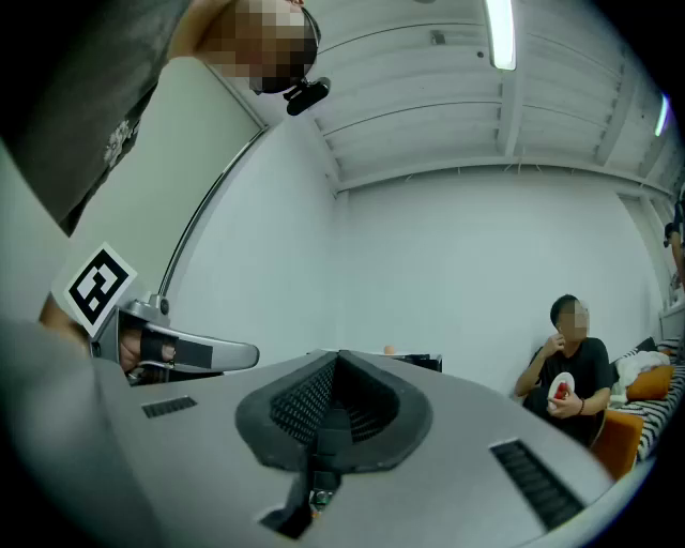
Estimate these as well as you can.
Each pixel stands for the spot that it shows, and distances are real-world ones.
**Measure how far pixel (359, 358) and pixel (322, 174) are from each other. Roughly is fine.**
About 1.8 m, straight-line.

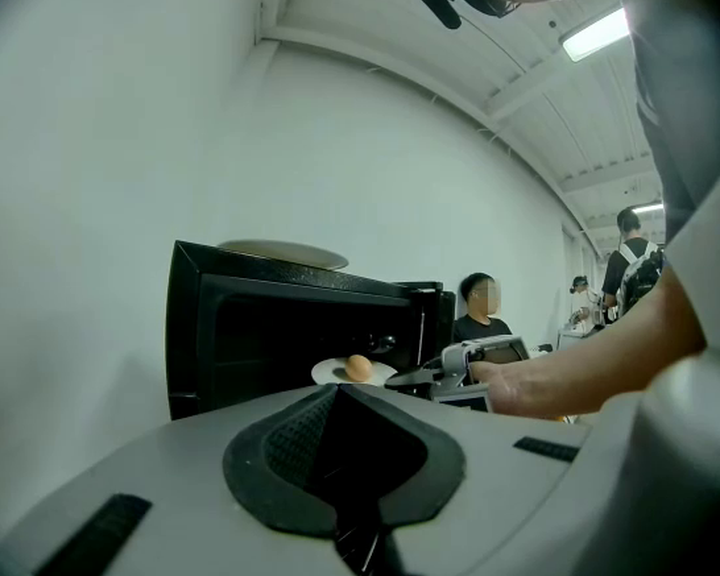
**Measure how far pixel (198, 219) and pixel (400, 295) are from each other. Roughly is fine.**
About 0.9 m, straight-line.

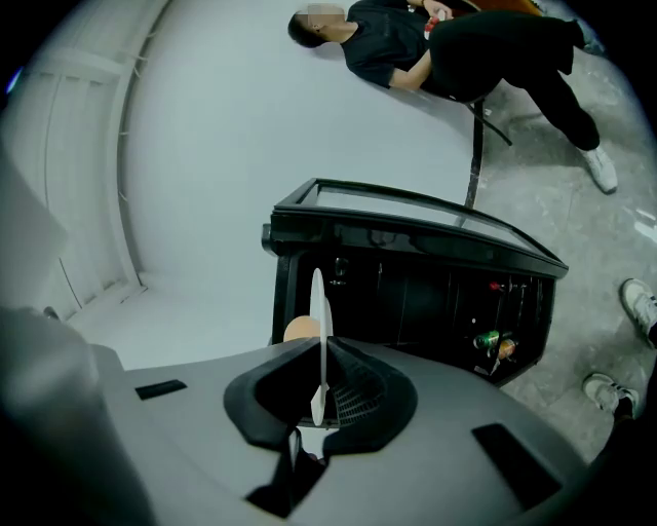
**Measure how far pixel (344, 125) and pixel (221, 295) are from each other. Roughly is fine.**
About 1.3 m, straight-line.

